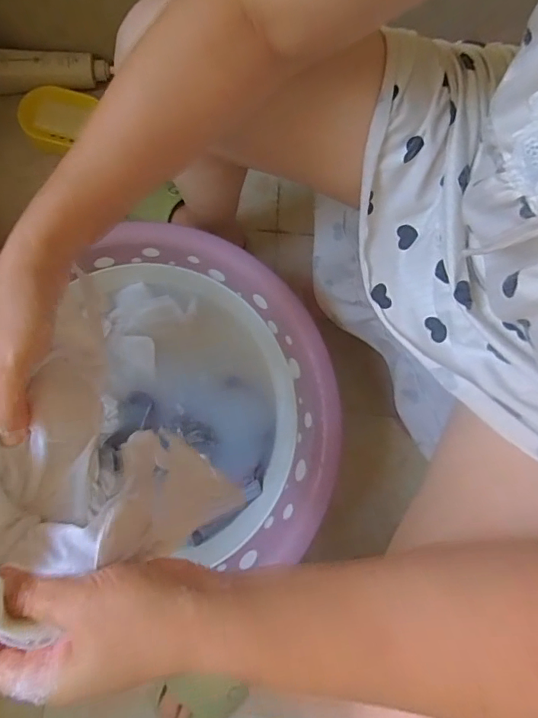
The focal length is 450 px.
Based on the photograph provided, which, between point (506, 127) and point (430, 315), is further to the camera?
point (430, 315)

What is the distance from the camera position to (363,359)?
822 millimetres

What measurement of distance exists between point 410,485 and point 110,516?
2.042 ft

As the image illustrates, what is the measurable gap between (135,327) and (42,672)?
1.657 feet

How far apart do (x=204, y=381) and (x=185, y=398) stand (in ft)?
0.128

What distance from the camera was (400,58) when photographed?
0.337 m

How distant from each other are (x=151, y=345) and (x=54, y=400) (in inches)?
16.82

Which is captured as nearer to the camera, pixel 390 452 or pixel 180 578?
pixel 180 578

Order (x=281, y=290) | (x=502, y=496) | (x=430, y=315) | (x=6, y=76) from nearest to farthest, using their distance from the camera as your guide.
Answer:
1. (x=502, y=496)
2. (x=430, y=315)
3. (x=281, y=290)
4. (x=6, y=76)

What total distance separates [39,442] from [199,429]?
0.426 meters

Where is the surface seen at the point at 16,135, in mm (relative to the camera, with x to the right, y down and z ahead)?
(-498, -439, 770)

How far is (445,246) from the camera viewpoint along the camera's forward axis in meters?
0.404

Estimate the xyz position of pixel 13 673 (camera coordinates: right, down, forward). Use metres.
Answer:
(-0.131, 0.156, 0.243)

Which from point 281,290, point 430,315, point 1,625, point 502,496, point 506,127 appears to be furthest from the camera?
point 281,290

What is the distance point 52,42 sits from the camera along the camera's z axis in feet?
2.284

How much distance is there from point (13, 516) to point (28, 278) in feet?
0.473

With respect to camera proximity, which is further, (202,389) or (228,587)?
(202,389)

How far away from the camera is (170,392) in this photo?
704 millimetres

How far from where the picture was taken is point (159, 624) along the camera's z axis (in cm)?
23.8

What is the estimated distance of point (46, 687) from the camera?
0.237 metres

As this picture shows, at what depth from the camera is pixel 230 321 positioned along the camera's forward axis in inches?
28.88

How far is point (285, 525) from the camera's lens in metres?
0.596

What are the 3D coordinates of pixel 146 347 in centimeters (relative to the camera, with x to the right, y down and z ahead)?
(-19.7, -2.2, 69.8)
